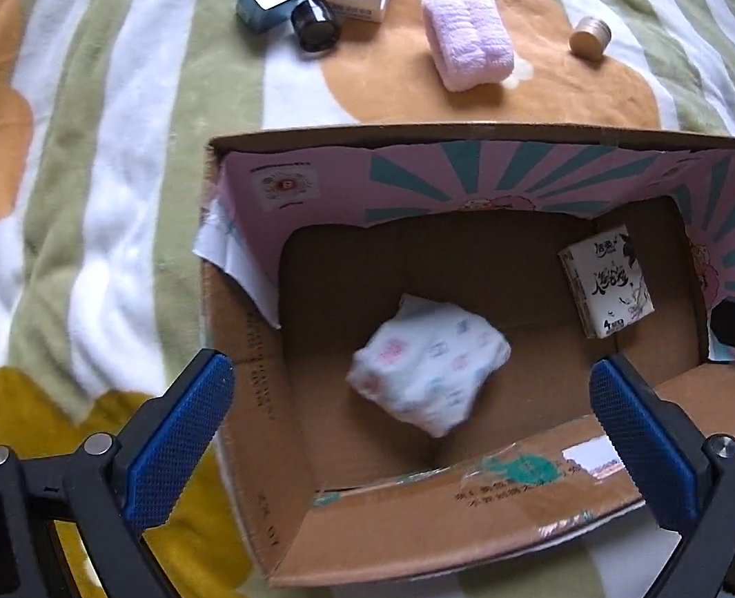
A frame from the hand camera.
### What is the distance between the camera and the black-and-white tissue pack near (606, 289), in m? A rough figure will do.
0.24 metres.

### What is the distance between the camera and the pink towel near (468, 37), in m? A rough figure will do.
0.25 metres.

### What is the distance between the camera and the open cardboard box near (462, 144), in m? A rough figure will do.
0.17 metres.

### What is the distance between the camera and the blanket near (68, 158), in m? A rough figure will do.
0.27 metres.

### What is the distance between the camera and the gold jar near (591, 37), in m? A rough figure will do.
0.27 metres.

